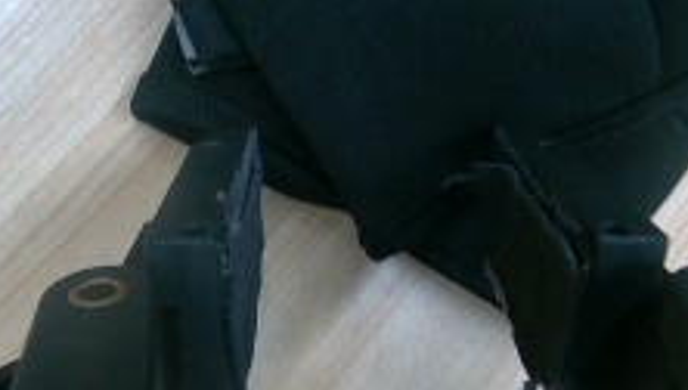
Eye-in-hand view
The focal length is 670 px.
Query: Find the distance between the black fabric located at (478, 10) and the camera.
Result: I'd estimate 111 mm.
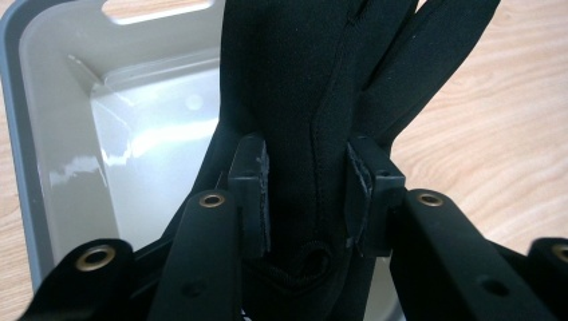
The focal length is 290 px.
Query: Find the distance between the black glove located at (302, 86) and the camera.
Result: I'd estimate 88 mm.
